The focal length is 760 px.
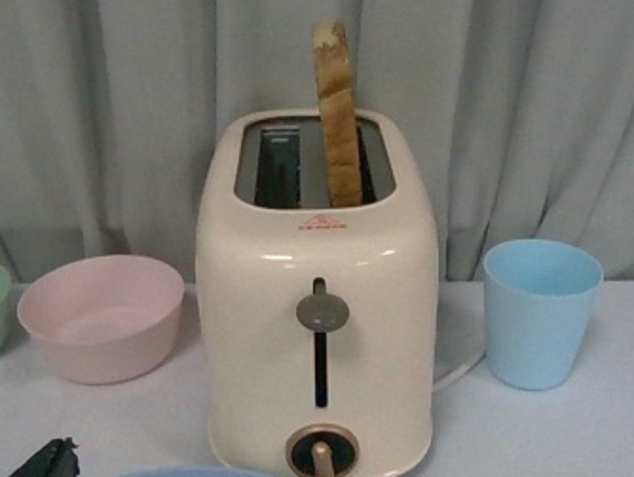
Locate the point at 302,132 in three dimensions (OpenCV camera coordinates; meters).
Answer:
(-0.010, -0.072, 0.522)

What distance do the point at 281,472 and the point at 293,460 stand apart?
0.018 meters

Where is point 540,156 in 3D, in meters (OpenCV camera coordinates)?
(0.165, -0.060, 0.569)

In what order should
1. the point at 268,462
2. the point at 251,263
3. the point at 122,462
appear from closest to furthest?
1. the point at 251,263
2. the point at 268,462
3. the point at 122,462

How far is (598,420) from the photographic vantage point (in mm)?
490

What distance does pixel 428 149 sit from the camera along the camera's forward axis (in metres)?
0.553

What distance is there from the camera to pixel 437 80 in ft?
1.724

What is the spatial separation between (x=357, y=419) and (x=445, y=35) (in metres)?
0.261

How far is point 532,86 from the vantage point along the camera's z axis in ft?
1.776

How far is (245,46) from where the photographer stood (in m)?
0.532

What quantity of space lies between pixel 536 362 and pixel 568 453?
6.4 cm

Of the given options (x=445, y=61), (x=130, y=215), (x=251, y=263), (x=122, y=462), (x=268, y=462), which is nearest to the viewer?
(x=251, y=263)

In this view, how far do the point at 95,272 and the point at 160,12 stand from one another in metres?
0.205

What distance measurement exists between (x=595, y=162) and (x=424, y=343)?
0.253 m

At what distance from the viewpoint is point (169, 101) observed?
0.546m

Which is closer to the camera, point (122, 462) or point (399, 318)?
point (399, 318)

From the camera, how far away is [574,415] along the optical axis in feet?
1.626

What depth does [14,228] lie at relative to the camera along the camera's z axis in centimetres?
60.8

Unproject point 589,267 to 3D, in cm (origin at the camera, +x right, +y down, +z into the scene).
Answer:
(18.1, 1.9, 50.8)

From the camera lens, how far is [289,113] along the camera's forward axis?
549 mm

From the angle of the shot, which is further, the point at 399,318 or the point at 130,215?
the point at 130,215

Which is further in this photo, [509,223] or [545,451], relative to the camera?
[509,223]

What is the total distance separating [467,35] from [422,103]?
55mm
